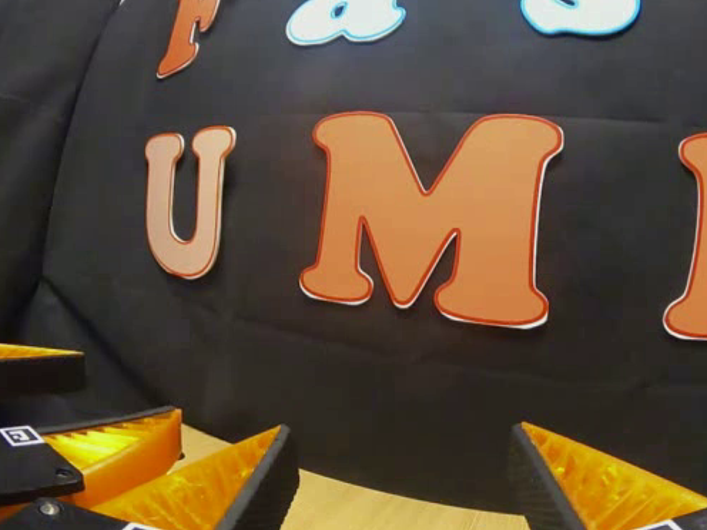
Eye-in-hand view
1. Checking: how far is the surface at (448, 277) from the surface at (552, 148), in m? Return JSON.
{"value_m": 0.236}
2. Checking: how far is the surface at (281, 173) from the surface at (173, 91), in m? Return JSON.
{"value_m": 0.400}
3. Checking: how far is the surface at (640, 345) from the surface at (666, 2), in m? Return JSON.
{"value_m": 0.552}
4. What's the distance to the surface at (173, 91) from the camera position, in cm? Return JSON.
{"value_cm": 86.8}
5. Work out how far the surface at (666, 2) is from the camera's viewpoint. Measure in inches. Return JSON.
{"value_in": 17.0}
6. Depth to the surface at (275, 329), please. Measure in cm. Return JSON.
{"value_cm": 74.0}
